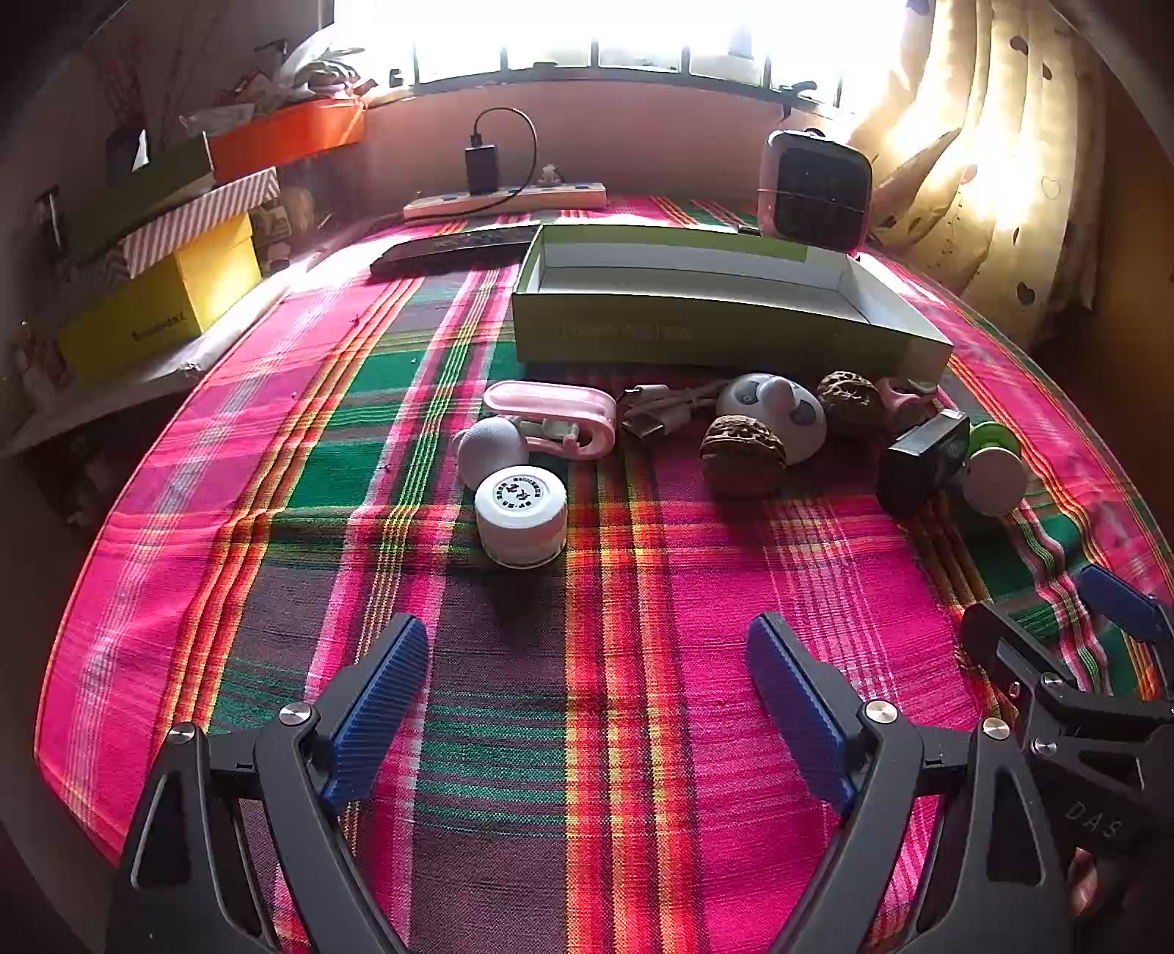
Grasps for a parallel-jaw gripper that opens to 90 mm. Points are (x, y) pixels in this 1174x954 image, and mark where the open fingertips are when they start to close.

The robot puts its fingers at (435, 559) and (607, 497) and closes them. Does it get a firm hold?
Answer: Yes

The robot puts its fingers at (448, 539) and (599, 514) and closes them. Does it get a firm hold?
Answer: Yes

